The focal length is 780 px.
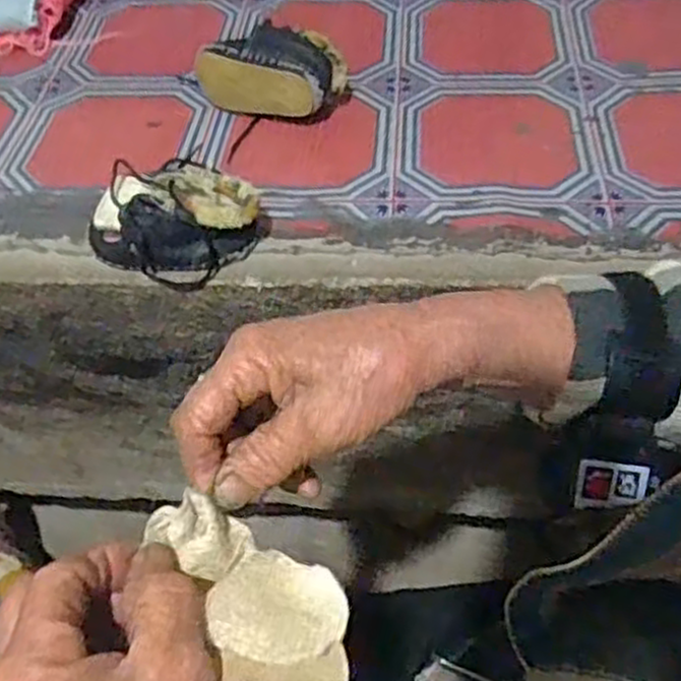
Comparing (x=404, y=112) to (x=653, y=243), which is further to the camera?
(x=404, y=112)

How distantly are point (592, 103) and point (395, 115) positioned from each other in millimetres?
175

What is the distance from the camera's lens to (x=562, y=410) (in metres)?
0.365

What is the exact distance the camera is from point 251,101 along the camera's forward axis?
2.211ft

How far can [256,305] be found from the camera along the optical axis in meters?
0.590

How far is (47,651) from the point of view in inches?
10.15

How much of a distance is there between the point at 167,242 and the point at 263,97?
183 millimetres

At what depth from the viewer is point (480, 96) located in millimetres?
693

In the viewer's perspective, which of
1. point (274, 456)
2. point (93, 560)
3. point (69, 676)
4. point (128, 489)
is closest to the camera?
point (69, 676)

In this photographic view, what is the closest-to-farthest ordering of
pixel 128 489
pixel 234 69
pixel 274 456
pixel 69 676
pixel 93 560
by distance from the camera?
pixel 69 676 < pixel 93 560 < pixel 274 456 < pixel 234 69 < pixel 128 489

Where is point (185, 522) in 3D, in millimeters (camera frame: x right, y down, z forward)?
(-63, 74, 328)

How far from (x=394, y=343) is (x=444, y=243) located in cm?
26.3

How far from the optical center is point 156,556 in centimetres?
31.1

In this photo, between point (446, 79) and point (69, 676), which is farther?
point (446, 79)

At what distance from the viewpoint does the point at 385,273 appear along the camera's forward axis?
56.3 centimetres

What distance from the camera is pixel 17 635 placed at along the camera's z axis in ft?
0.869

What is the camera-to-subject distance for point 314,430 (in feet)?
1.047

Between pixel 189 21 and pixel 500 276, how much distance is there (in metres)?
0.476

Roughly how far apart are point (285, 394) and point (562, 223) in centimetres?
33.0

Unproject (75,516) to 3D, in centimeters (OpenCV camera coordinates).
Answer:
(-36.7, 24.4, 112.4)

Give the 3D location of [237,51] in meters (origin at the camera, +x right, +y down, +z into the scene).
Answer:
(-0.087, -0.246, 0.658)

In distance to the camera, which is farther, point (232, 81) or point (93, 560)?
point (232, 81)

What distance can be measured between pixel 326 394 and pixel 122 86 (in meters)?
0.532
